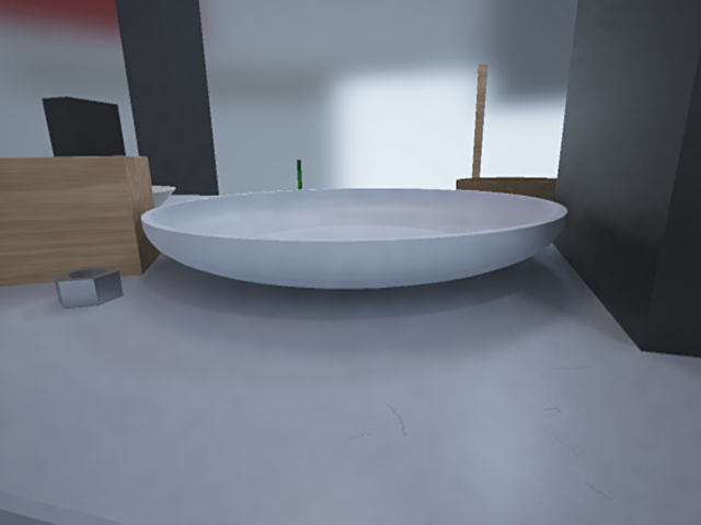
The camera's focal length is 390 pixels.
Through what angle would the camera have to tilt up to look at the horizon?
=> about 15°
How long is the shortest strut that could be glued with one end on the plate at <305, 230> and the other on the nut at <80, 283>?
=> about 21 mm
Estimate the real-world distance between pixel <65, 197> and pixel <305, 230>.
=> about 181 mm
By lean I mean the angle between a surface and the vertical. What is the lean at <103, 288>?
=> about 0°
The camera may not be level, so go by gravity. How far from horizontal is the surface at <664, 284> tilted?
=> about 90°
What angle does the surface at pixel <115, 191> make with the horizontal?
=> about 90°
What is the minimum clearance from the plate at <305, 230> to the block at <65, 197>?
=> about 4 mm
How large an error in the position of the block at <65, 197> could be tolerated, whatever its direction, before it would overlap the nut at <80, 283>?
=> about 26 mm
